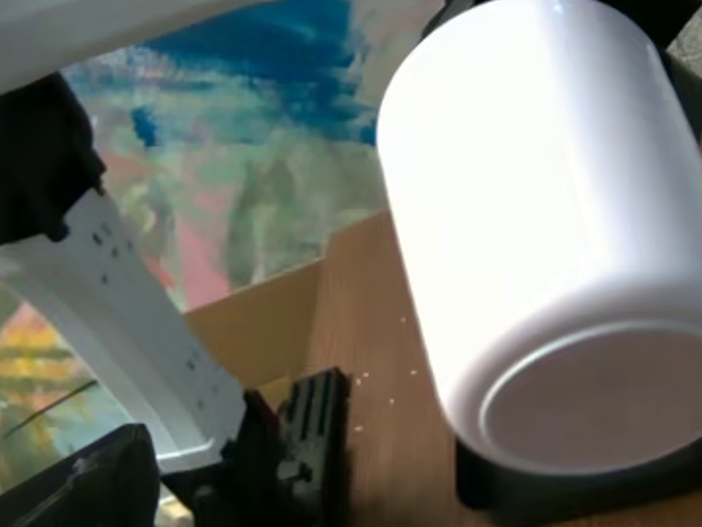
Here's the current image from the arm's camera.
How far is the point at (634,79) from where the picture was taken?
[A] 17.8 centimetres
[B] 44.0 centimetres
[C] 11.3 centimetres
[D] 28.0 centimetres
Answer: [C]
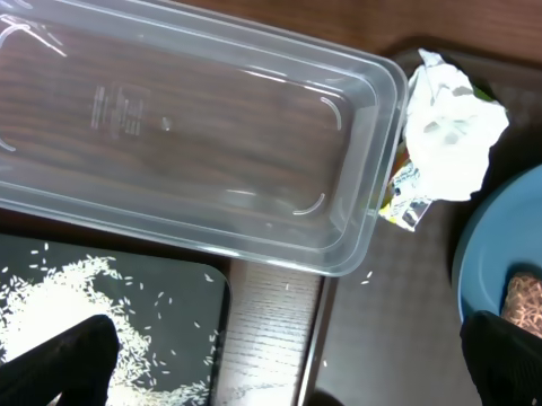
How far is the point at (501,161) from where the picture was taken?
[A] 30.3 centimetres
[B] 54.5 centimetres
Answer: [A]
